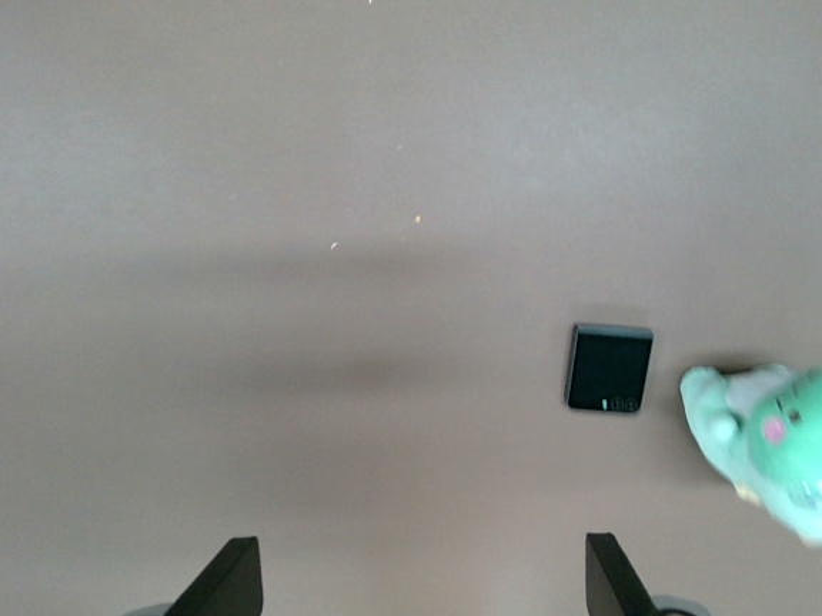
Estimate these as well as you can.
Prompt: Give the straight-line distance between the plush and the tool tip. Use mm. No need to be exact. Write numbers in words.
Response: three hundred twenty-eight millimetres

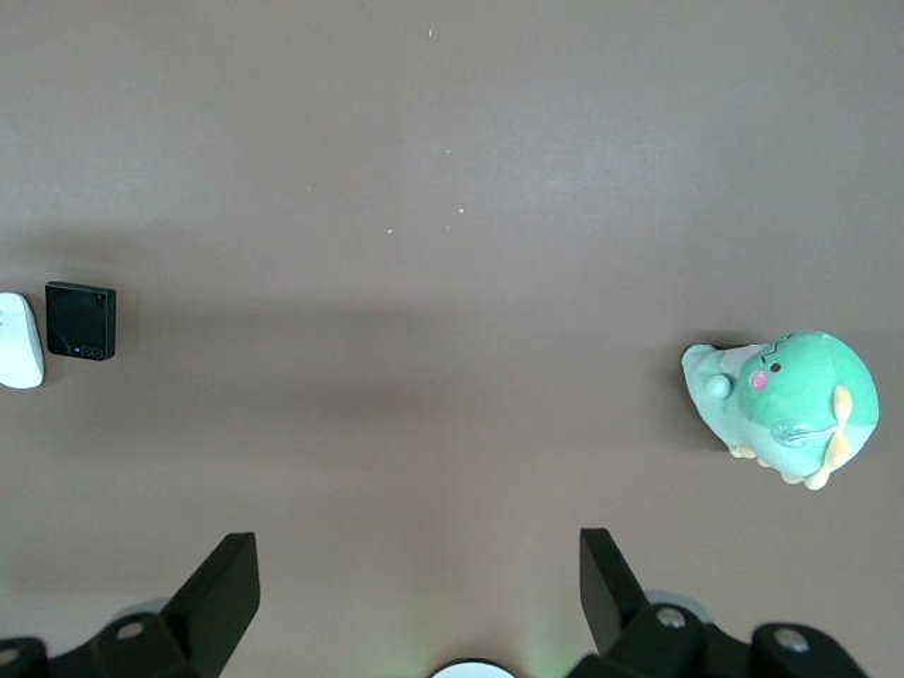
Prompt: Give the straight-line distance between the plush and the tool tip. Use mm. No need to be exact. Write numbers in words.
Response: four hundred seven millimetres

